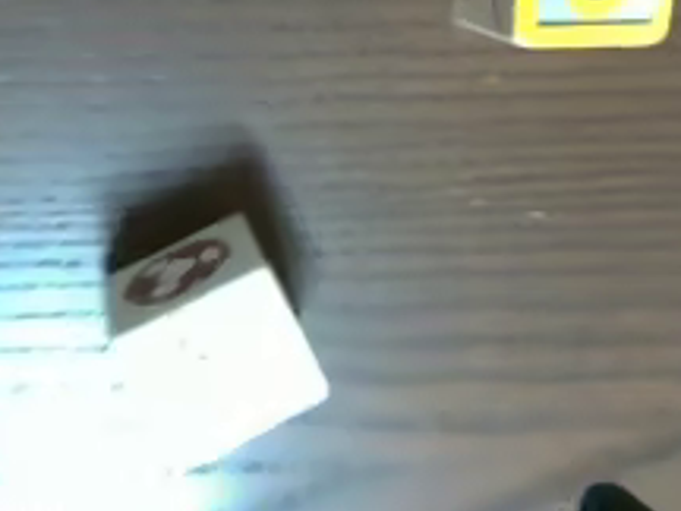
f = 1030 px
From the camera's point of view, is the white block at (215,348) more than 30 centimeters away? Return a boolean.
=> False
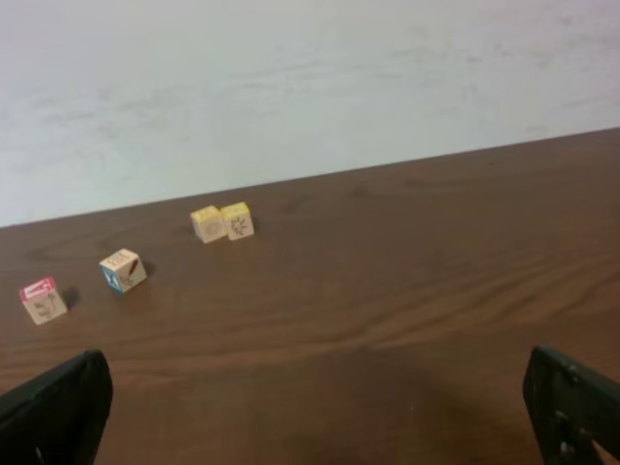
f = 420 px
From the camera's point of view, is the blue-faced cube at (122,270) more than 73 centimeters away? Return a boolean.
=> False
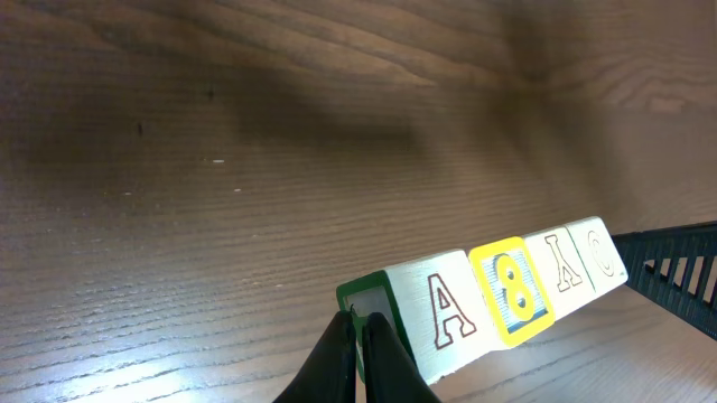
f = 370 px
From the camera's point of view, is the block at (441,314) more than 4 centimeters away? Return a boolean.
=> True
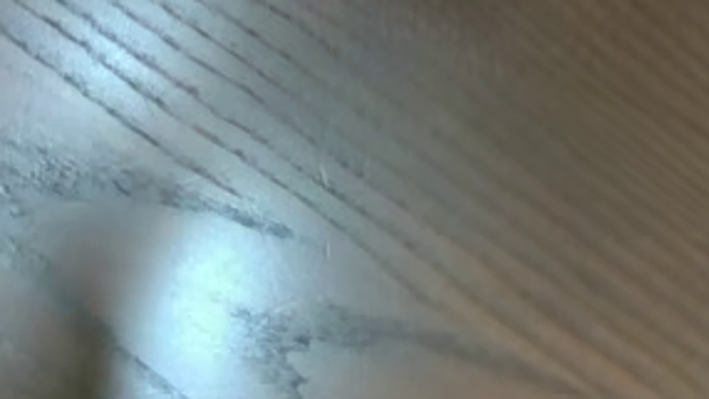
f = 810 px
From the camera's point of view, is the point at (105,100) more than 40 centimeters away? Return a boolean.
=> False
